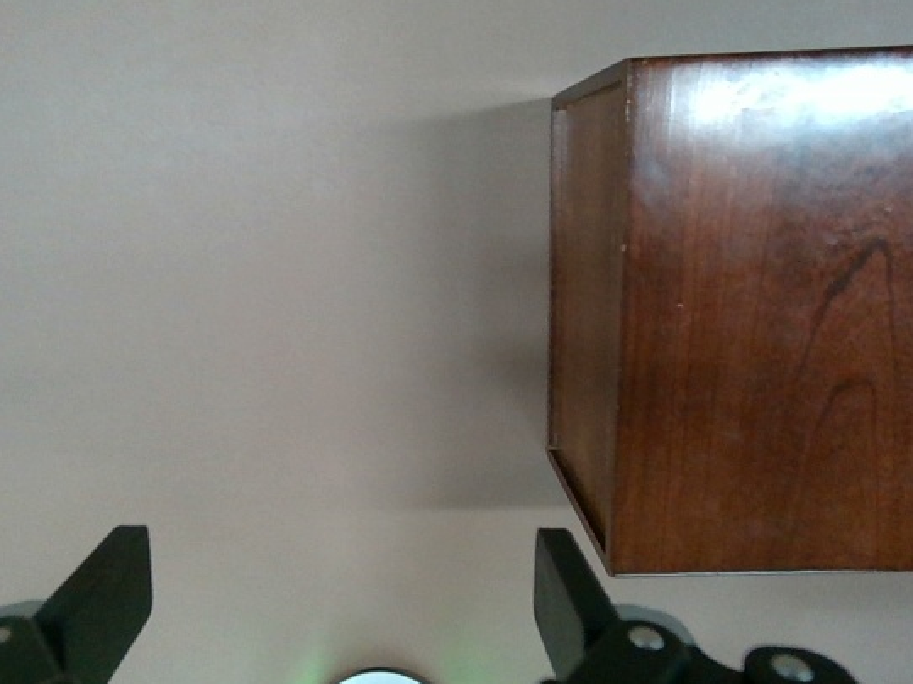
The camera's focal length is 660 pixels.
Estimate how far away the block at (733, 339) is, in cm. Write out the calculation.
Physical span ~ 33.9 cm
Edge pixels: (733, 55), (733, 569)
Span in the image = 569 - 55 = 514 px
Depth = focal length * physical span / span in the image = 660 * 33.9 / 514 = 43.5 cm
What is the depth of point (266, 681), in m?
0.730
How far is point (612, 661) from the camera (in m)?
0.100
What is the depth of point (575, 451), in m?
0.557
